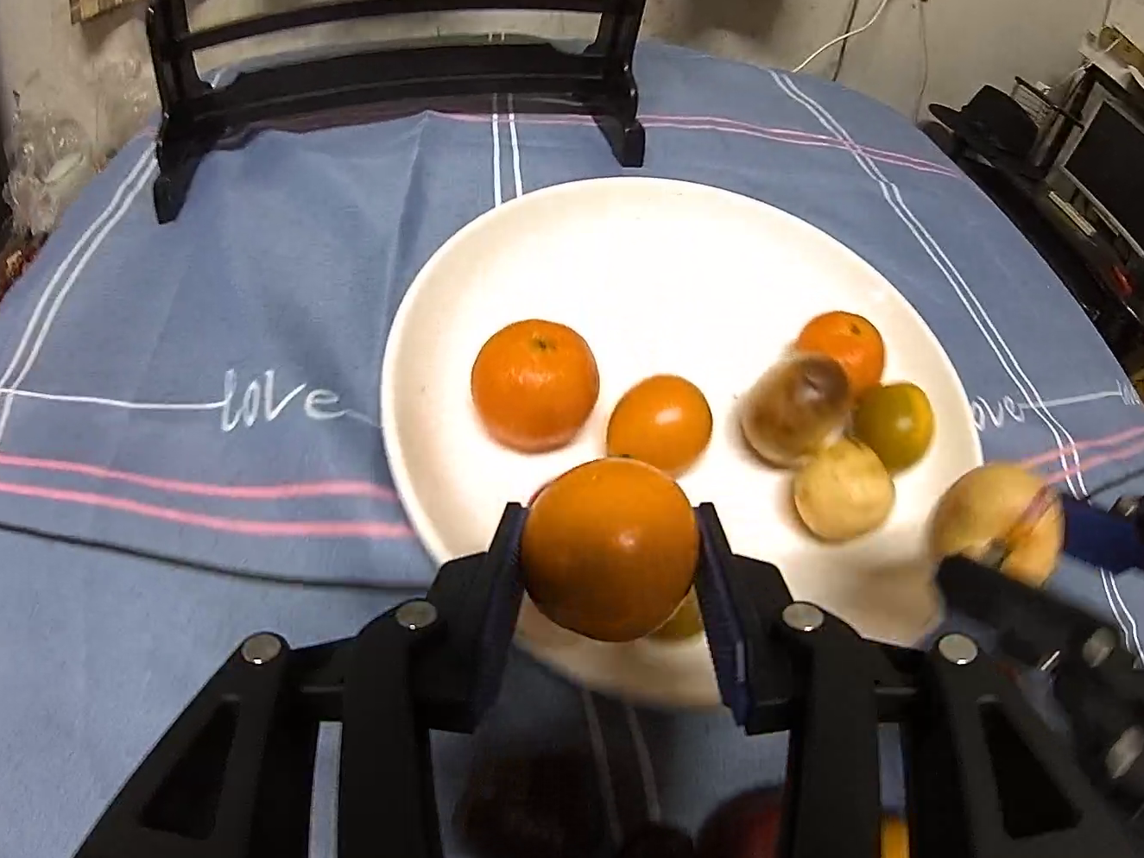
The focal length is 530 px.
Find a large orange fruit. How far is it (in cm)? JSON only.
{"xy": [609, 543], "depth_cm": 9.5}
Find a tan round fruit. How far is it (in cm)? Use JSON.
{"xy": [983, 508], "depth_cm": 10.4}
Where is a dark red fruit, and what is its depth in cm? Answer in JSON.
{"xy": [527, 816], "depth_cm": 11.7}
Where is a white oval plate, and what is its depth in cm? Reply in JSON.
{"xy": [695, 282], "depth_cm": 26.5}
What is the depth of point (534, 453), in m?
0.195
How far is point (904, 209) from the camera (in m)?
0.370
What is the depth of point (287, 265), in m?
0.231
